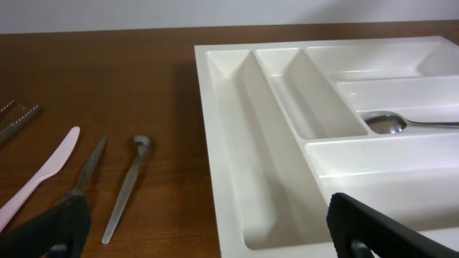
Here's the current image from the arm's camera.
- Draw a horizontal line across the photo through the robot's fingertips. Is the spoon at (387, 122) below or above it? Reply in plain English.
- The spoon at (387, 122) appears above the robot's fingertips in the photo.
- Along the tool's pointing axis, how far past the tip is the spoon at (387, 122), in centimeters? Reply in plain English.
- The approach-axis offset between the TCP and the spoon at (387, 122) is 22.1 cm.
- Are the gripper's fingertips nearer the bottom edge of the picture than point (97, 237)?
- No.
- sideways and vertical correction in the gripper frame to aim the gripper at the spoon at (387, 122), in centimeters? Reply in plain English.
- To center the spoon at (387, 122) on the tool axis, the gripper moves 22.9 cm right and 7.6 cm down.
